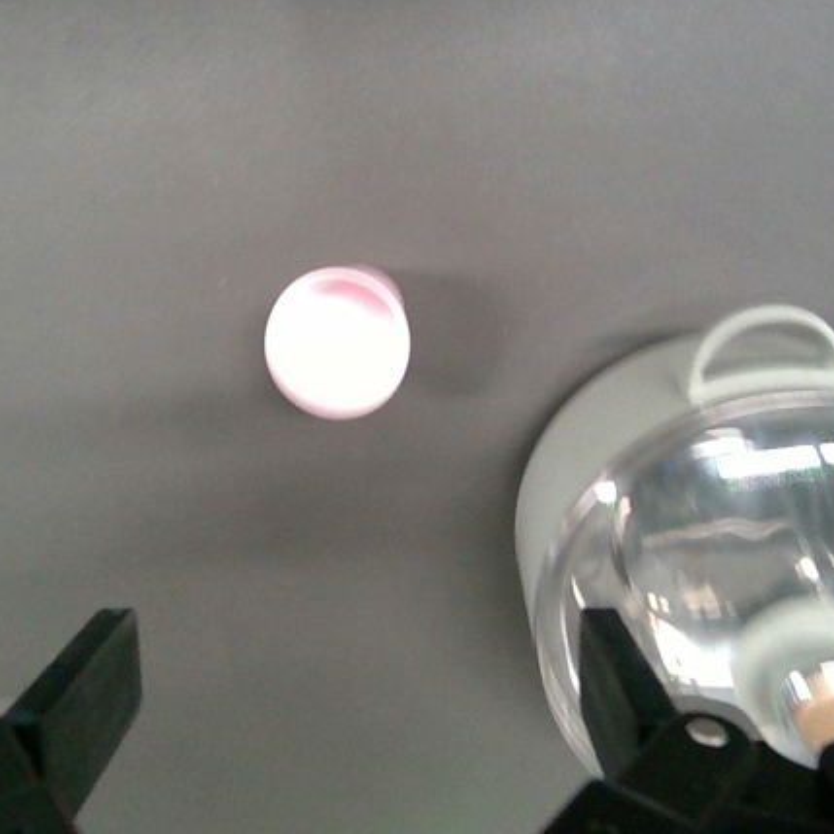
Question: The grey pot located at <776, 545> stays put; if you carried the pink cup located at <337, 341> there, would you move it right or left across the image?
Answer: right

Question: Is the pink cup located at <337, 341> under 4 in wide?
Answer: Yep.

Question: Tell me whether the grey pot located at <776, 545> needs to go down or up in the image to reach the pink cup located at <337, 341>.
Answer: up

